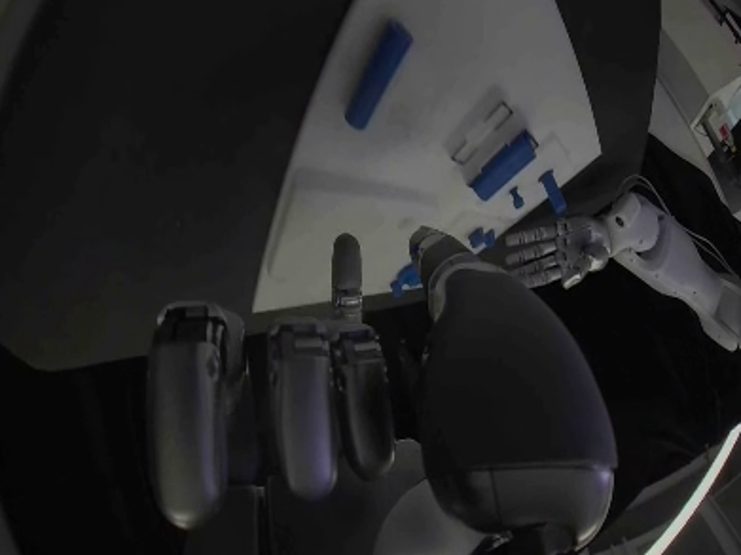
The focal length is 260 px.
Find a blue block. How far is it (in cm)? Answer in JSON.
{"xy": [395, 40], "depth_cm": 9.4}
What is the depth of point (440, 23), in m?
0.104
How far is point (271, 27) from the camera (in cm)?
8.3
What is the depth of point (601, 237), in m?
0.358
